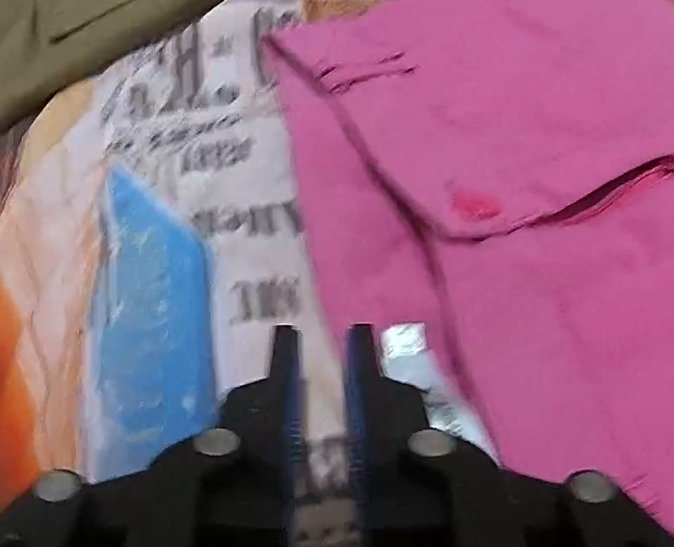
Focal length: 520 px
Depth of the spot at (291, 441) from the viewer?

It's about 0.086 metres away.

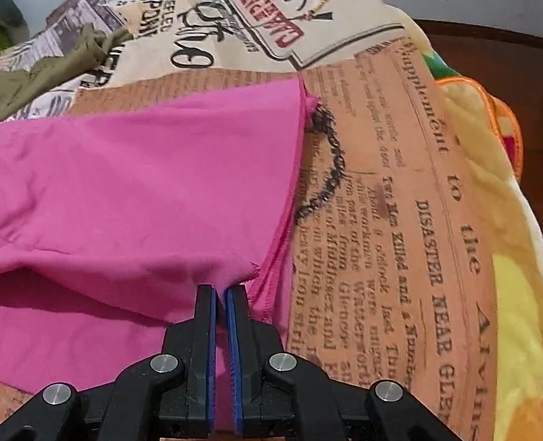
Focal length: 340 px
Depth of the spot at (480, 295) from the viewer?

It's about 0.181 metres away.

